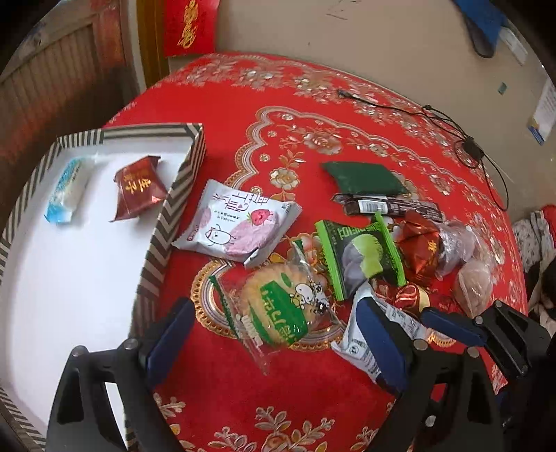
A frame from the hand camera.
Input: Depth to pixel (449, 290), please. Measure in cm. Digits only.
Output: 16.4
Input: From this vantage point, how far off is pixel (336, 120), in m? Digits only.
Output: 0.258
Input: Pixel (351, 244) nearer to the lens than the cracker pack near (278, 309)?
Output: no
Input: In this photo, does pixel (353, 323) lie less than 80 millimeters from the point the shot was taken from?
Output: no
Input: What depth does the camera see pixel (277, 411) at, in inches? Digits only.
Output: 4.2
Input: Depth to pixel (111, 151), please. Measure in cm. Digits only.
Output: 17.0
